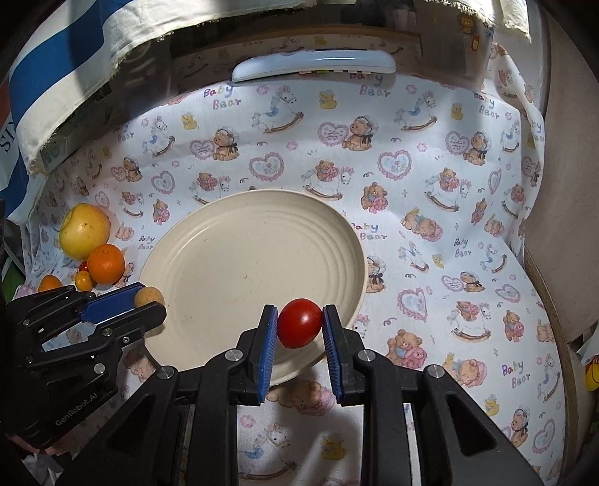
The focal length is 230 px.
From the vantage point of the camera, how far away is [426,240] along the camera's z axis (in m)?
0.226

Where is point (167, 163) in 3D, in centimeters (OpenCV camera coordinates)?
(-14.9, -10.0, 21.4)

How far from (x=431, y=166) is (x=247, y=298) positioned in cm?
21.5

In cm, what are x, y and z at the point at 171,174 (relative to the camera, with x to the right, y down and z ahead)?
(-14.9, -9.0, 22.5)

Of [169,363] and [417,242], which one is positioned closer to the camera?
[169,363]

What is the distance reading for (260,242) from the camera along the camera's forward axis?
0.212 meters

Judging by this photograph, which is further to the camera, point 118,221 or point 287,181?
point 118,221

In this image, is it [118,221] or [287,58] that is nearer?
[287,58]

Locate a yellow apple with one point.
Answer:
[84,231]

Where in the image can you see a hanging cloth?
(67, 86)

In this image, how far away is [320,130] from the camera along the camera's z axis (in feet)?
0.624

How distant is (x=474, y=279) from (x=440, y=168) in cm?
12.5

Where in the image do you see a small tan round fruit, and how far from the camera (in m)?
(150, 295), 0.136 m

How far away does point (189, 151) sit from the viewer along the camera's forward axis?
205mm

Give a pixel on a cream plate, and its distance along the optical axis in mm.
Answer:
(243,232), 222 mm

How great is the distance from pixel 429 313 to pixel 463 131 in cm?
18.1

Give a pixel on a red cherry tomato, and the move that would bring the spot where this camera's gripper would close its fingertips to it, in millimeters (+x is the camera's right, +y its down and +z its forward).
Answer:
(300,327), offset (-1, 2, -17)

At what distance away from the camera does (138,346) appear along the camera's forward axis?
15.3cm

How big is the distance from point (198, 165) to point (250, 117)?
0.262 feet

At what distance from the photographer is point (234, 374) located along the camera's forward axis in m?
0.072

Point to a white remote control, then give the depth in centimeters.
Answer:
(315, 64), 13.5 centimeters

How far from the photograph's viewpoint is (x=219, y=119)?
0.587 ft

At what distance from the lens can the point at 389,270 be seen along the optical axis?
0.610 ft
